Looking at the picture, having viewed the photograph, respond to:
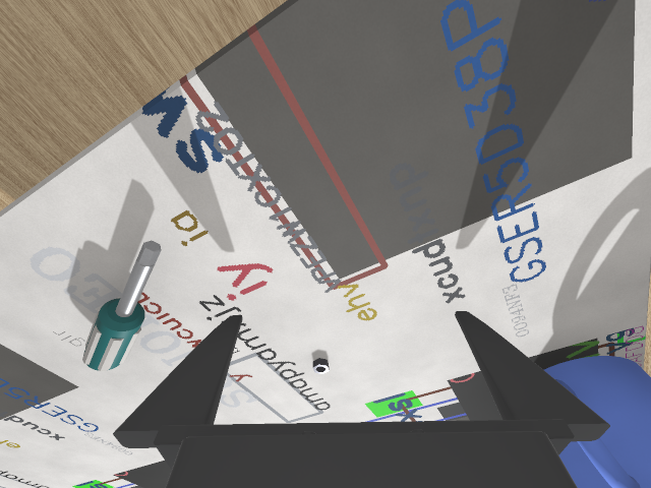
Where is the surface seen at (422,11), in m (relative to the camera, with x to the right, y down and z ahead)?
(0.031, -0.075, 0.098)

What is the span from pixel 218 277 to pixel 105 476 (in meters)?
0.319

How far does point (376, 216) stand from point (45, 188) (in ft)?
0.481

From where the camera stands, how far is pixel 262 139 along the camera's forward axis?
4.75 inches

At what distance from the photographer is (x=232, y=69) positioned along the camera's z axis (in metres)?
0.107

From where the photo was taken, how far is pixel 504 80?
0.358 ft

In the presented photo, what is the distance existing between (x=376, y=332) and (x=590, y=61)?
156 millimetres

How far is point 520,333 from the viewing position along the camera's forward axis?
0.188 m

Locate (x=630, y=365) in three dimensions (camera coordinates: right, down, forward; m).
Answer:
(0.198, 0.079, 0.197)

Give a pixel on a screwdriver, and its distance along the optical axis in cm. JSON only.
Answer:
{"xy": [121, 317], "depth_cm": 15.6}

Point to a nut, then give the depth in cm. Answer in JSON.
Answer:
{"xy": [320, 366], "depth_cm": 20.5}

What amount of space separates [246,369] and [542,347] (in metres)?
0.195

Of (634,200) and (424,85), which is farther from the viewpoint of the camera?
(634,200)

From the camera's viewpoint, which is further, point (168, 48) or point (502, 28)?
point (168, 48)

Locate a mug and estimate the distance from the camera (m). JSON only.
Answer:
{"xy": [626, 415], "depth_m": 0.172}

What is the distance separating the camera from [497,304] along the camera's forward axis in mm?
173

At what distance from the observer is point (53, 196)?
13.5 cm

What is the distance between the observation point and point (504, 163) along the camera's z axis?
126mm

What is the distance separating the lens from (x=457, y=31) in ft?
0.331

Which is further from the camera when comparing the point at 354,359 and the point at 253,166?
the point at 354,359
